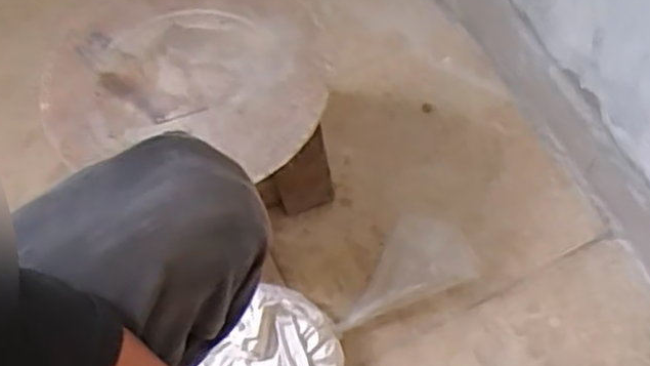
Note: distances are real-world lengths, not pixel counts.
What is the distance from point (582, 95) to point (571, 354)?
0.242m

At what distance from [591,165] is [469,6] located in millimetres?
224

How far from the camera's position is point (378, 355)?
69.0 cm

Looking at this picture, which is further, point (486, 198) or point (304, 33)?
point (486, 198)

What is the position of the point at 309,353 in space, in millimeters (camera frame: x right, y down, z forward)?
(-13, 149, 660)

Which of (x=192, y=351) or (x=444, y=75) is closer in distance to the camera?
(x=192, y=351)

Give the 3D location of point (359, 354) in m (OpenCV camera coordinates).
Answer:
(0.032, 0.157, 0.690)

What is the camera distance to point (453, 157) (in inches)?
30.36

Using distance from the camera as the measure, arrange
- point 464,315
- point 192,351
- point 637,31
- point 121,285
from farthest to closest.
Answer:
point 464,315
point 637,31
point 192,351
point 121,285

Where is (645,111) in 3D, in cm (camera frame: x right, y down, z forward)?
(27.9, -6.2, 64.8)

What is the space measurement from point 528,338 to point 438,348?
85mm

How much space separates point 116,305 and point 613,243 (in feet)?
1.652

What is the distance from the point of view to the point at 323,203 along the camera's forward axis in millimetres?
760

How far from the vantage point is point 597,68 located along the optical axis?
677 mm

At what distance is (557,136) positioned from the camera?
768mm

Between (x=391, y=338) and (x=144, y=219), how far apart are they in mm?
356

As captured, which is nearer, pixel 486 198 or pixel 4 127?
pixel 486 198

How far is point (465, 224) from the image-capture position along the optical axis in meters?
0.726

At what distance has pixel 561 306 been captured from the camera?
702 mm

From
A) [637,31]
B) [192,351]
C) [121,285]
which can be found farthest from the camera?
[637,31]

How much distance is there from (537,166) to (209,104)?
34.2cm

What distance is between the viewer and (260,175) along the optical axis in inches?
23.80

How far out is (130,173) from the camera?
1.376 ft
